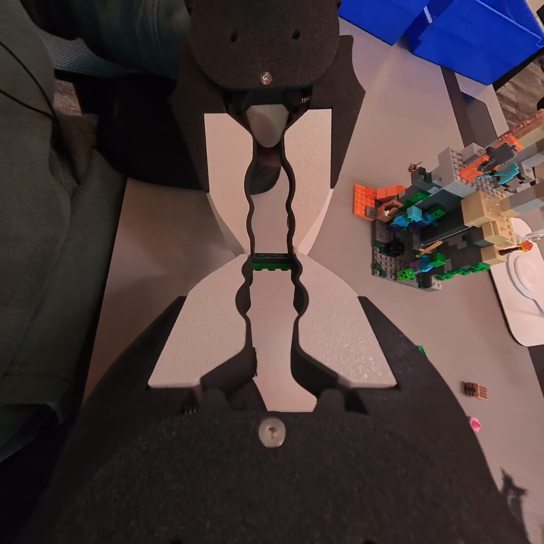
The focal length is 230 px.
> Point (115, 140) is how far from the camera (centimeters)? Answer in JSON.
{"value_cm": 21.1}
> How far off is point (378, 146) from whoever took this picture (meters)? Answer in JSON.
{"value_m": 0.367}
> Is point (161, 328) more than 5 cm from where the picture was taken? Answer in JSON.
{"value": true}
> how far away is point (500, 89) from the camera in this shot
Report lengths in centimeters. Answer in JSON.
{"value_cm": 256.2}
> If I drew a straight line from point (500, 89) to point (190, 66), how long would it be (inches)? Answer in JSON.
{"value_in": 160.2}
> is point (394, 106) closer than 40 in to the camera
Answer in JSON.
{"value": true}
